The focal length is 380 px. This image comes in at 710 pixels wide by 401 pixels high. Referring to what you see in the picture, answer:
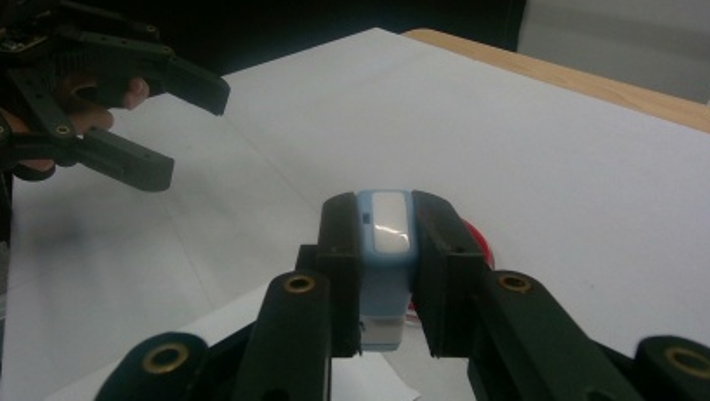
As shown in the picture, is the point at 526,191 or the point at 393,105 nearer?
the point at 526,191

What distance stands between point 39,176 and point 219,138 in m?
0.156

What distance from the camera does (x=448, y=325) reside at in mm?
77

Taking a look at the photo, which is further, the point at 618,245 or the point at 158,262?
the point at 158,262

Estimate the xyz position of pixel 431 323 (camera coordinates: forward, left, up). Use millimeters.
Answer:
(81, -16, -26)

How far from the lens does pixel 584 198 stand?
0.868 ft

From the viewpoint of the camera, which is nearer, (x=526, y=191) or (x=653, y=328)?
(x=653, y=328)

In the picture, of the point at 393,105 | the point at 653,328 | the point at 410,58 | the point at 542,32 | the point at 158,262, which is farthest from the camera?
the point at 542,32

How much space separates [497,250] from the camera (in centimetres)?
23.6

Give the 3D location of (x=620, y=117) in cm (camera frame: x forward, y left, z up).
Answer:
(34.2, -24.0, 7.5)

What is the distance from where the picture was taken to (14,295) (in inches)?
9.41

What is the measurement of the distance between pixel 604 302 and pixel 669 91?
1.568 meters

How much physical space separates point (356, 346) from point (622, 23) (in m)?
1.709

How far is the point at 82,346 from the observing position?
0.208 meters

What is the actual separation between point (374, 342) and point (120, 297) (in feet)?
0.636

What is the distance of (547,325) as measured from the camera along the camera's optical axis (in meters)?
0.059

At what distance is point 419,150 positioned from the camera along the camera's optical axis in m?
0.328

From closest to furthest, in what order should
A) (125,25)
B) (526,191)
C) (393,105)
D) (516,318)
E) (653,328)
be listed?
1. (516,318)
2. (653,328)
3. (125,25)
4. (526,191)
5. (393,105)

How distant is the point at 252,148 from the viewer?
0.354m

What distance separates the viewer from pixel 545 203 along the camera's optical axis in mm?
264

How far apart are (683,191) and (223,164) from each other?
355 millimetres

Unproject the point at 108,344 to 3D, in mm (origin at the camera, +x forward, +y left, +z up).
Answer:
(207, 138, -81)

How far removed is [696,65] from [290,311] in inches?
67.94
